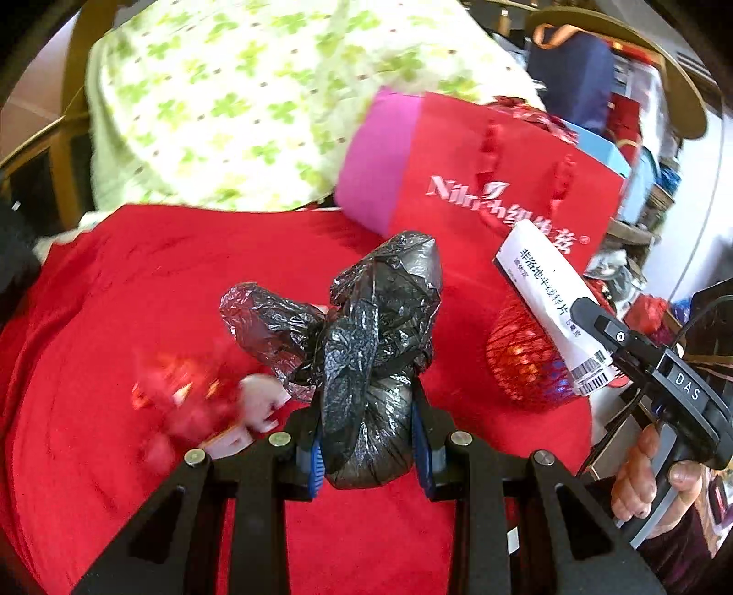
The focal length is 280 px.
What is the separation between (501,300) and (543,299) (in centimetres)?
30.6

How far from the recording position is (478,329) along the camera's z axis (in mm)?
431

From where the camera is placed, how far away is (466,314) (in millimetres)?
455

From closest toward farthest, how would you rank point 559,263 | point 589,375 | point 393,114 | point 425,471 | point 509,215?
point 425,471 → point 589,375 → point 559,263 → point 509,215 → point 393,114

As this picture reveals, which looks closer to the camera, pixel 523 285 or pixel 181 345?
pixel 523 285

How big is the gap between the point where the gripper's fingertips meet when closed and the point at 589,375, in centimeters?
15.0

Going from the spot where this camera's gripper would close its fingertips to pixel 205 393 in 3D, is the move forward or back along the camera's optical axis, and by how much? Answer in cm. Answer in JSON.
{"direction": "forward", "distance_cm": 8.1}

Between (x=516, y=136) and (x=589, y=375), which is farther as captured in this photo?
(x=516, y=136)

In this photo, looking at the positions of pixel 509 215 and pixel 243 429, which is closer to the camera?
pixel 243 429

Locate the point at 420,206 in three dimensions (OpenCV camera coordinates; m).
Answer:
(0.088, -0.175, 0.425)

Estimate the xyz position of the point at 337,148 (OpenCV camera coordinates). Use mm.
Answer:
(-90, -527, 781)

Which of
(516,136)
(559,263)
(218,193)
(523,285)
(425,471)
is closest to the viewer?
(425,471)

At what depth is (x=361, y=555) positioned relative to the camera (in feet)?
0.597

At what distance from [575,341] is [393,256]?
13.5 cm

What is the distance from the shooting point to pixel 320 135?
78.0 cm

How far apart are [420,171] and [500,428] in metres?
0.384

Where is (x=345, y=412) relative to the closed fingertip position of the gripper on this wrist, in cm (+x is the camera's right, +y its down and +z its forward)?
(-0.7, -0.2, -4.0)

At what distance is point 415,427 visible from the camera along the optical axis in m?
0.095

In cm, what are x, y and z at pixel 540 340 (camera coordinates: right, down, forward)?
(19.1, 2.9, 26.5)

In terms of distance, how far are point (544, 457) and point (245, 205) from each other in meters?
0.862

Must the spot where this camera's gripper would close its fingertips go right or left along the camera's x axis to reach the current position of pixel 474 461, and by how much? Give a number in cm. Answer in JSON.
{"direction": "right", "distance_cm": 3.1}

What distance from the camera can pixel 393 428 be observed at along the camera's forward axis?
9.8 centimetres

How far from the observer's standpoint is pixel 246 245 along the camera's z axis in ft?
1.755

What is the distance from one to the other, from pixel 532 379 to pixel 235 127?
100.9 centimetres

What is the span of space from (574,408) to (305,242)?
59.0 centimetres

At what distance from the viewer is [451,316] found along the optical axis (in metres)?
0.447

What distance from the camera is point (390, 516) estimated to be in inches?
8.40
